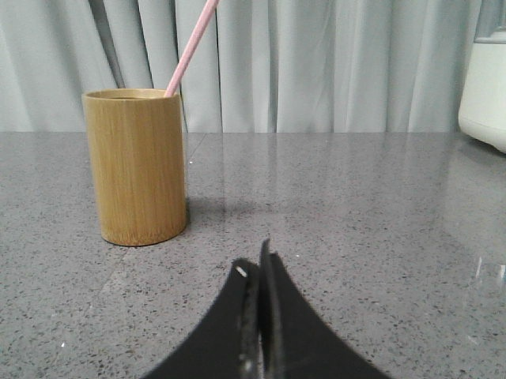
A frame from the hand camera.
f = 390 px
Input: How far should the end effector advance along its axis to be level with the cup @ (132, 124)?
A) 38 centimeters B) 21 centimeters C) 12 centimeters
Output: B) 21 centimeters
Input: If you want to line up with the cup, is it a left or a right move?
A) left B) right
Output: A) left
